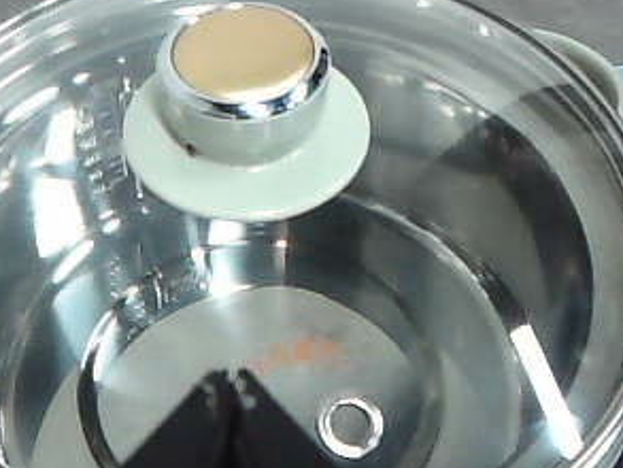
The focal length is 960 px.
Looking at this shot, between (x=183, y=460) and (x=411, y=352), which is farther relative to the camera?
(x=411, y=352)

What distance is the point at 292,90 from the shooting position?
24.7 cm

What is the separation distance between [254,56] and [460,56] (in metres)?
0.119

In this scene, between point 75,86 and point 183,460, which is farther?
point 75,86

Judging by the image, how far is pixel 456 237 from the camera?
0.373m

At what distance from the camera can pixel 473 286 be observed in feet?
1.223

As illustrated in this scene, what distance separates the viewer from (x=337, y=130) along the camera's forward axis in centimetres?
26.3

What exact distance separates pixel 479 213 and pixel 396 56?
0.213 feet

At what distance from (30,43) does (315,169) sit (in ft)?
0.455

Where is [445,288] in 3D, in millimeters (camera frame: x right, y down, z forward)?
(52, 21, 383)

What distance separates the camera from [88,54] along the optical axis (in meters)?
0.348

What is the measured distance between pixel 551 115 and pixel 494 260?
0.057 m

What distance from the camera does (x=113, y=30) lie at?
0.351 meters

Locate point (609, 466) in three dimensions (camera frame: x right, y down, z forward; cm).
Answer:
(7.4, 5.8, 25.1)

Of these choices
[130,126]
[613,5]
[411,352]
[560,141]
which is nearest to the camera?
[130,126]

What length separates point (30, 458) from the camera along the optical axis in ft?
1.165

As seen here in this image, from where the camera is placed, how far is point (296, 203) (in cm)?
25.4

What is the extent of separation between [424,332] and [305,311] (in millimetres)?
53

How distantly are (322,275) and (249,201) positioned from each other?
0.546ft

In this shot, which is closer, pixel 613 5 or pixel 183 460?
pixel 183 460

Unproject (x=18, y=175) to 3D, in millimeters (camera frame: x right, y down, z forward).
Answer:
(-105, -21, 337)

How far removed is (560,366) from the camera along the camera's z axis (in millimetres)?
284

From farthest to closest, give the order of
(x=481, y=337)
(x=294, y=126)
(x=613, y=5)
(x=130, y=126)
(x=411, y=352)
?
(x=613, y=5)
(x=411, y=352)
(x=481, y=337)
(x=130, y=126)
(x=294, y=126)
